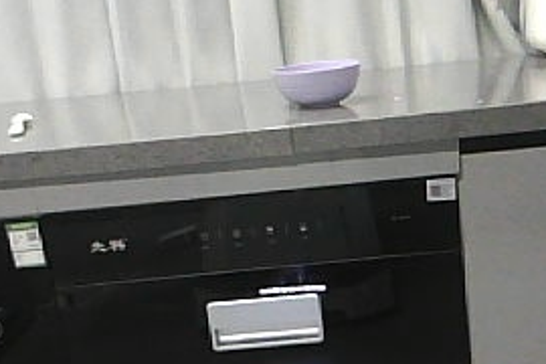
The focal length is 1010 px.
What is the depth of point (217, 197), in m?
1.347
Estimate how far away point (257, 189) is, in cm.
134.1
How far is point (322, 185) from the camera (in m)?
1.346
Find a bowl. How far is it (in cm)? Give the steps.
Location: (326, 81)
Endpoints: (278, 86), (355, 81)
Apparent size = √((355 - 278)² + (86 - 81)²) = 77 px
Actual size ≈ 11.1 cm
Distance from the camera = focal length × actual size / apparent size = 1010 × 11.1 / 77 = 145.6 cm
